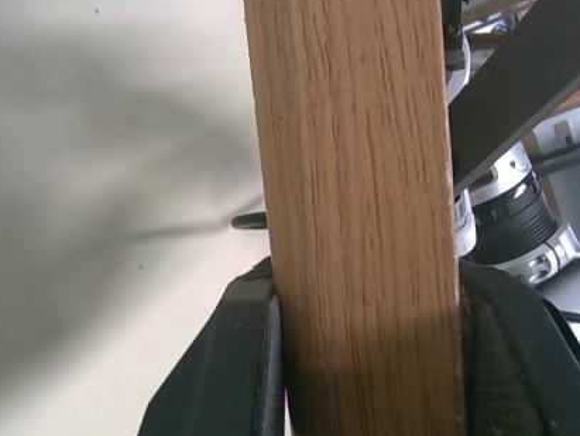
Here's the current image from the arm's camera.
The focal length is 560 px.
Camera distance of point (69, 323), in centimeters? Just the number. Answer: 21.1
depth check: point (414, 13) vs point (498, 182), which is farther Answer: point (498, 182)
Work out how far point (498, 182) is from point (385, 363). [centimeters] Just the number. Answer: 23.1
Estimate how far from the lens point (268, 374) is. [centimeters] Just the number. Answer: 7.0
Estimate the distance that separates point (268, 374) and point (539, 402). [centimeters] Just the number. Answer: 3.2
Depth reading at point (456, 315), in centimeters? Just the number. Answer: 7.7
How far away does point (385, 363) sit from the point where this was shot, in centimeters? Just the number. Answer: 7.8
